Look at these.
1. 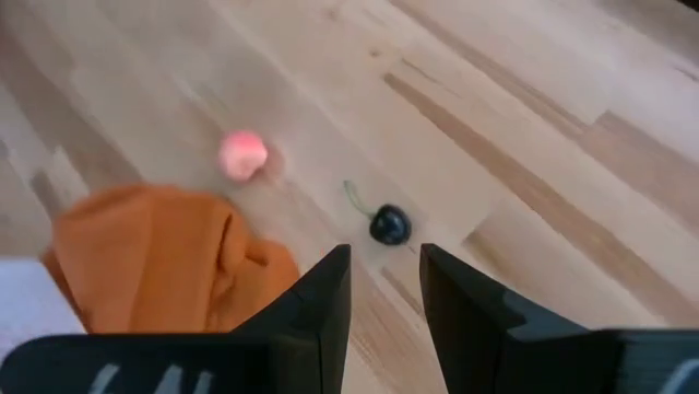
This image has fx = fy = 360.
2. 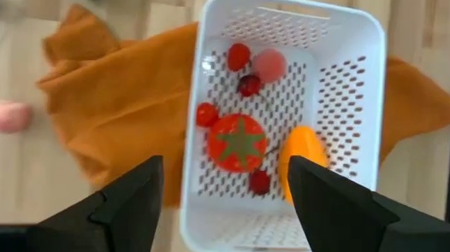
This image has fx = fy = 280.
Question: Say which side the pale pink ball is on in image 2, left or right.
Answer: Left

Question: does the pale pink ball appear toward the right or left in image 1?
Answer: Left

